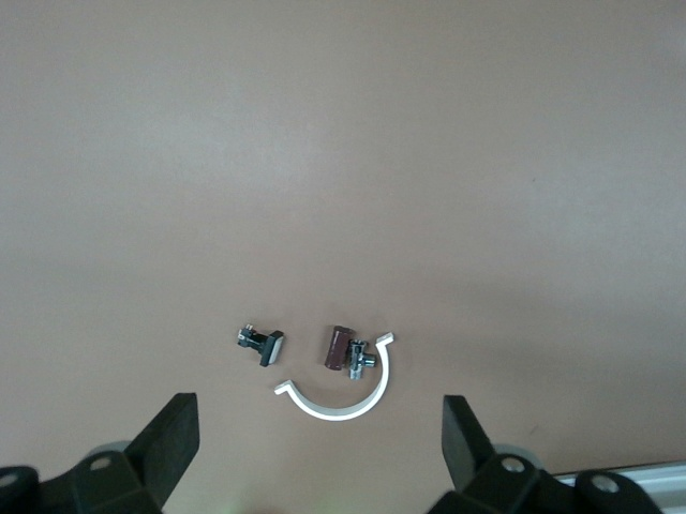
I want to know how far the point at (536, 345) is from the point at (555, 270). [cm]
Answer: about 11.7cm
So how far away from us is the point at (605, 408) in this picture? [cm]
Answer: about 63.2cm
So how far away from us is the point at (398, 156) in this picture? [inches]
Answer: about 23.5in
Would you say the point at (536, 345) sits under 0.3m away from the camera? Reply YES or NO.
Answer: NO
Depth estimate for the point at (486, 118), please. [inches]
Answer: about 23.0in
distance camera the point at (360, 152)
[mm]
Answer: about 599mm
